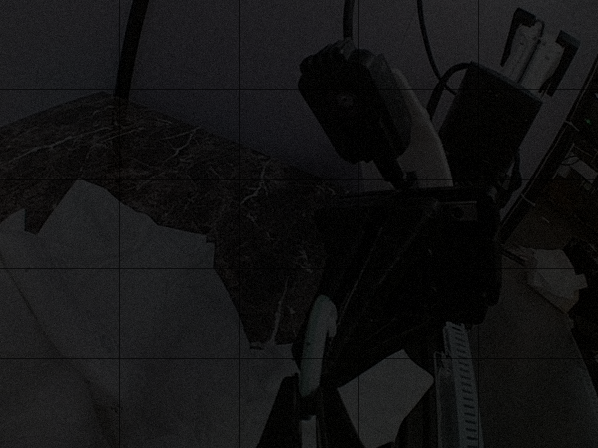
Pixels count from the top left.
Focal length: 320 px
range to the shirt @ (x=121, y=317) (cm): 21
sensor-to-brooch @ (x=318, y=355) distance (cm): 9
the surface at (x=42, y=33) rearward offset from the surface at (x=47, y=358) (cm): 27
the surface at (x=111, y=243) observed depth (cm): 26
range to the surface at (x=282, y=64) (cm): 60
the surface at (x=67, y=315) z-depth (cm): 13
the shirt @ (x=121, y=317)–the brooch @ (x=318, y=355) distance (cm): 19
